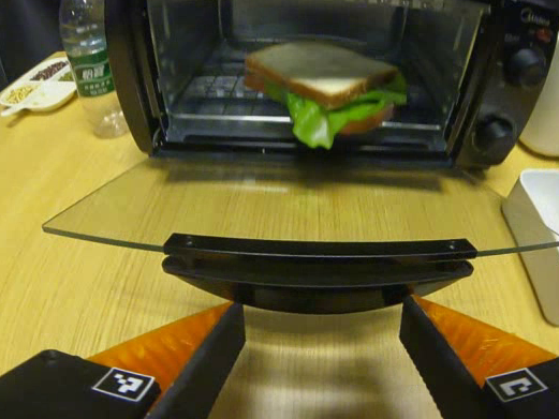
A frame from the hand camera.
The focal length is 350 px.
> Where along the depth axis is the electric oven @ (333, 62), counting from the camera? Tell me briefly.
Measured from the camera, the electric oven @ (333, 62) is 0.255 m away.
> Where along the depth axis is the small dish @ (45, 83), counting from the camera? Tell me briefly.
Measured from the camera, the small dish @ (45, 83) is 0.408 m away.
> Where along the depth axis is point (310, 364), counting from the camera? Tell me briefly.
Measured from the camera, point (310, 364) is 0.190 m away.
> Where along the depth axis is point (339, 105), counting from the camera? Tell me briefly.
Measured from the camera, point (339, 105) is 0.236 m away.
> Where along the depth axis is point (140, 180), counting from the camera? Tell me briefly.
Measured from the camera, point (140, 180) is 0.303 m away.
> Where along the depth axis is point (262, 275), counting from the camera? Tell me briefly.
Measured from the camera, point (262, 275) is 0.133 m away.
